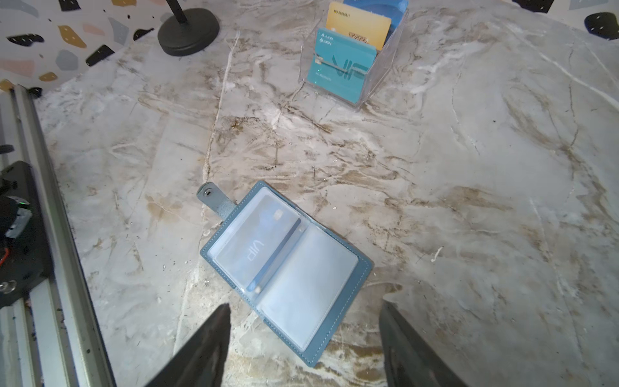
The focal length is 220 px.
(1) camera to the pale card at (255, 247) distance pls
1. 9.1 inches 2. 34.5 inches 3. 17.7 inches
Solution: 1. 9.1 inches
(2) Tell me: the point at (125, 87) or the point at (222, 270), which is nearer the camera?
1. the point at (125, 87) 2. the point at (222, 270)
Solution: 2. the point at (222, 270)
(3) For the point at (403, 265) and the point at (403, 117), whose distance to the camera is larger?
1. the point at (403, 117) 2. the point at (403, 265)
Solution: 1. the point at (403, 117)
(4) Which is at less depth: the point at (278, 242) or the point at (223, 338)?
1. the point at (278, 242) 2. the point at (223, 338)
Solution: 2. the point at (223, 338)
(5) depth of the point at (120, 59)
1. 31.5 inches 2. 16.3 inches 3. 4.4 inches 4. 8.5 inches
Solution: 2. 16.3 inches
